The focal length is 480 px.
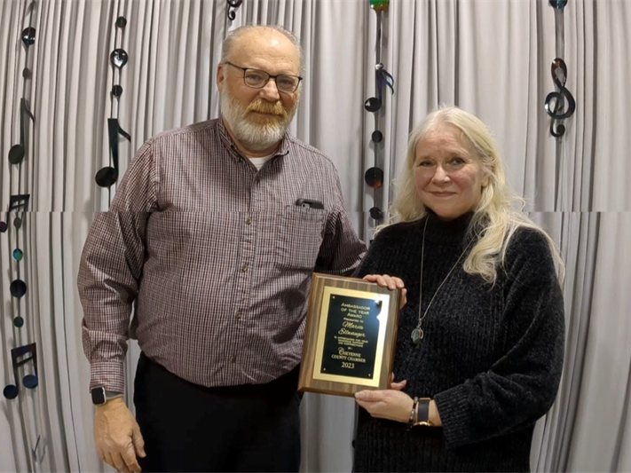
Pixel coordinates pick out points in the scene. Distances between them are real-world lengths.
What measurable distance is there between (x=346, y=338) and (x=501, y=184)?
1.73 feet

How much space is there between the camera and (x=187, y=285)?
1.25 meters

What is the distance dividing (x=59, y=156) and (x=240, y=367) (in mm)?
1060

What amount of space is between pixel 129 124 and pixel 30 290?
0.71m

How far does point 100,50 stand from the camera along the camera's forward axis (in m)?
1.70

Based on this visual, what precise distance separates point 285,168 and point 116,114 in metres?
0.72

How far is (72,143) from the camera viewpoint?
1701 mm

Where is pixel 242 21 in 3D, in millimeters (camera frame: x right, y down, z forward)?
(-251, -741, 1644)

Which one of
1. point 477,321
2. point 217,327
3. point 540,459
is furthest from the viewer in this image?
point 540,459

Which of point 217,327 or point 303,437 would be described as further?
point 303,437

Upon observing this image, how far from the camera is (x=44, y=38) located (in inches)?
67.6

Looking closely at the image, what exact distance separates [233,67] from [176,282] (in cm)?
60

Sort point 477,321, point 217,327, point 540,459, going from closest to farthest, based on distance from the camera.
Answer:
point 477,321
point 217,327
point 540,459

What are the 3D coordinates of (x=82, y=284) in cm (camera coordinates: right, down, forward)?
(-62, 13, 127)

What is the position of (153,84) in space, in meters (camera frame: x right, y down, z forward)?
(-0.57, -0.53, 1.66)

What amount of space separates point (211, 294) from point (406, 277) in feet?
1.65

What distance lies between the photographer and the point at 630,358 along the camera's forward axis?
1.53 meters

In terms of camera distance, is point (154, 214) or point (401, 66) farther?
point (401, 66)

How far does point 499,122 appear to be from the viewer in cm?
156

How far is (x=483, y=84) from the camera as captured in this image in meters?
1.56

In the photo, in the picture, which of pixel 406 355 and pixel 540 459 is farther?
pixel 540 459

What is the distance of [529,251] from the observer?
1036 millimetres

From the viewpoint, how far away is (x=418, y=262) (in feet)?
3.84
